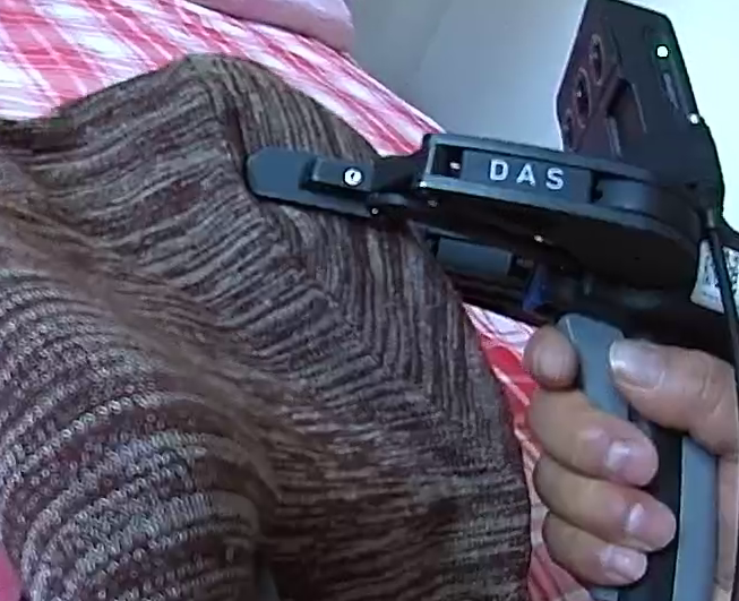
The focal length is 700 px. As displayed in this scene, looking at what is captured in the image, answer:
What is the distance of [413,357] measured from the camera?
0.206 meters

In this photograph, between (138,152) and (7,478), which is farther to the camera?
(138,152)

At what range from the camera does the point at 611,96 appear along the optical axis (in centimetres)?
21.4

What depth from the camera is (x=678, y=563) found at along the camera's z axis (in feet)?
0.628

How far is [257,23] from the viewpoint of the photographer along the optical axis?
1337 mm

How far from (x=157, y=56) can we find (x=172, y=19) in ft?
0.911

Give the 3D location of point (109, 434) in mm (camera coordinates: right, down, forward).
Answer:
(-35, 18, 87)

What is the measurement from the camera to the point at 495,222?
0.624 ft

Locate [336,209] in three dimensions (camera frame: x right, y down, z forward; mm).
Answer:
(-9, -27, 207)

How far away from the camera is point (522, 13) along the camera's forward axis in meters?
2.114

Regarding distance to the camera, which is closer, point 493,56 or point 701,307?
point 701,307

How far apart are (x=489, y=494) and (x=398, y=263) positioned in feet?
0.242

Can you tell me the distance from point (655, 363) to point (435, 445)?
0.231ft

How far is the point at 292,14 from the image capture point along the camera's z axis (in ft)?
4.595

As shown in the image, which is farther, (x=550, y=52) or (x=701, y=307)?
(x=550, y=52)

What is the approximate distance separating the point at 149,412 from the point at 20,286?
33 mm

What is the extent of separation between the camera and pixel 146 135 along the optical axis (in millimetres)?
201
